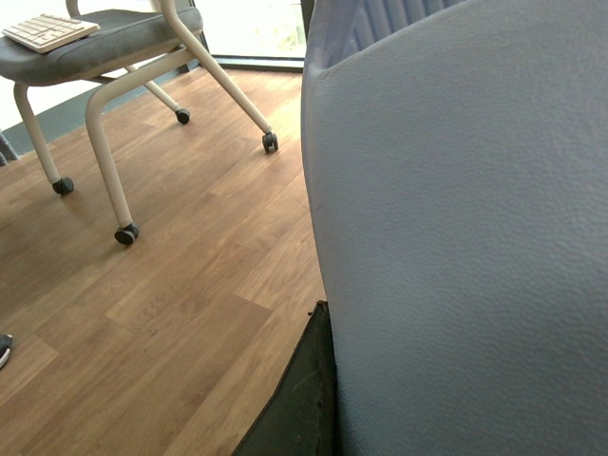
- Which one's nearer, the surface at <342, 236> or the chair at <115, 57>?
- The surface at <342, 236>
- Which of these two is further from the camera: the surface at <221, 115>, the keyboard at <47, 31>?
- The surface at <221, 115>
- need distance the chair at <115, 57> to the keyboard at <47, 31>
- Around 6.1 inches
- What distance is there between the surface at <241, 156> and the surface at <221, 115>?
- Around 14.6 inches
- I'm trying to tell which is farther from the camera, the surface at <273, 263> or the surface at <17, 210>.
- The surface at <17, 210>
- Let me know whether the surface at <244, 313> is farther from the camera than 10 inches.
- Yes
